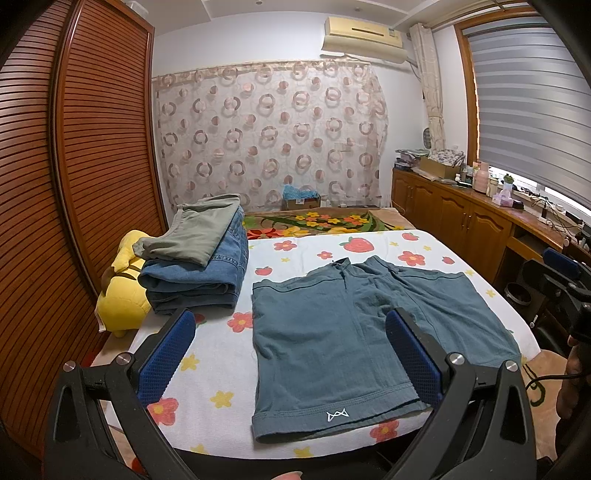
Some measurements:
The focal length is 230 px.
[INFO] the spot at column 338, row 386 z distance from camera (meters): 0.228
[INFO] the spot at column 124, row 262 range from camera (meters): 0.566
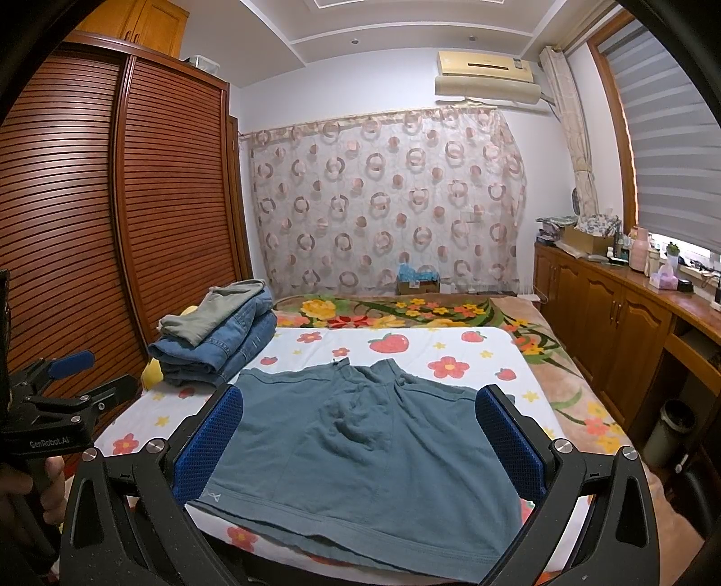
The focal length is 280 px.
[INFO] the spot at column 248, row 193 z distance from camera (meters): 2.258
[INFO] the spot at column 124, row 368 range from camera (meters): 0.757
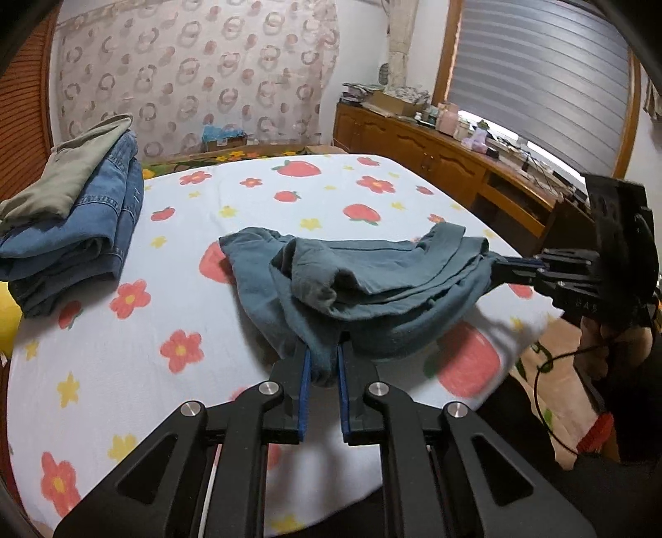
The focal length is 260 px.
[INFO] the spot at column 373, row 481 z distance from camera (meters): 0.117
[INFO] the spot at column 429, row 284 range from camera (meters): 0.144
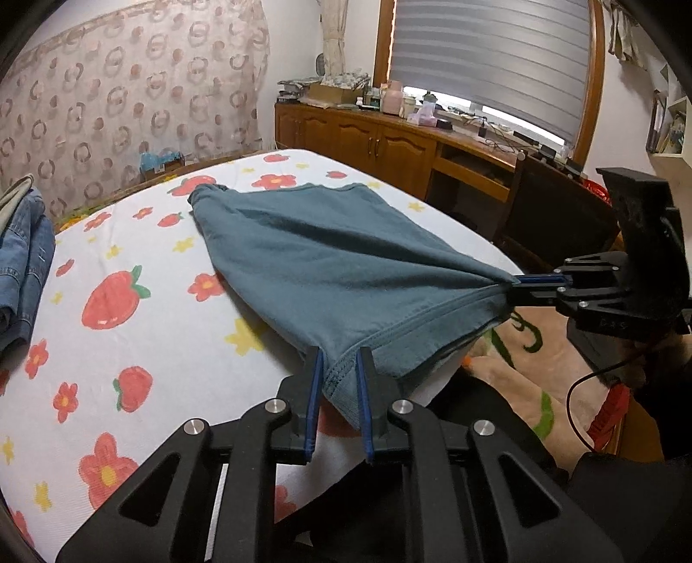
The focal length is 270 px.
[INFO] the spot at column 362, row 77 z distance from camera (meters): 1.504
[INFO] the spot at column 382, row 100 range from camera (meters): 1.452
